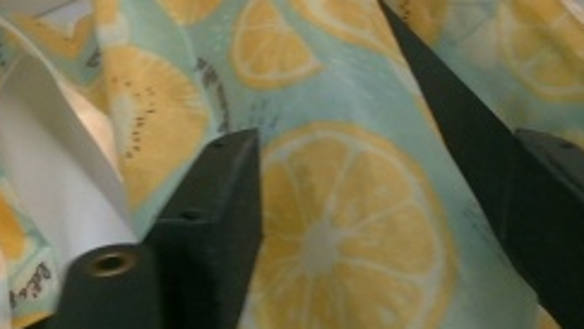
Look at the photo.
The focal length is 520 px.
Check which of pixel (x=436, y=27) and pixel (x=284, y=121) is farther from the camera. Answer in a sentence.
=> Pixel (x=436, y=27) sits farther back.
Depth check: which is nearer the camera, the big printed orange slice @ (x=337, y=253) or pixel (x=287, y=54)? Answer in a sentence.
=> The big printed orange slice @ (x=337, y=253) is closer to the camera.
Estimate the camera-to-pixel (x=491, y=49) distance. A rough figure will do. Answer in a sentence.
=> The depth is 159 mm.
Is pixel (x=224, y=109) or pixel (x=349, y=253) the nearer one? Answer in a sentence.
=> I'd say pixel (x=349, y=253).
